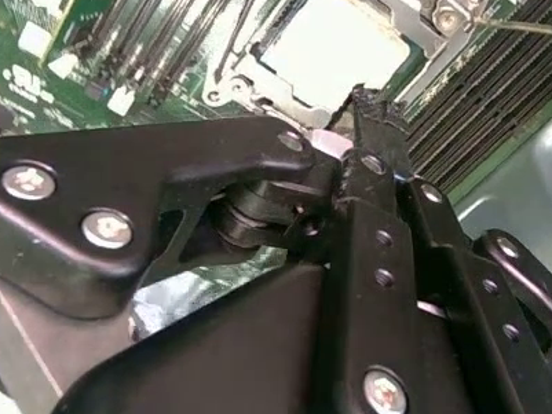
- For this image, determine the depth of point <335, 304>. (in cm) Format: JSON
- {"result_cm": 7.6}
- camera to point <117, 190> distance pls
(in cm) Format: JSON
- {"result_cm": 7.9}
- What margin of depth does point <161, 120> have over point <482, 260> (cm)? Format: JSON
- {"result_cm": 13.4}
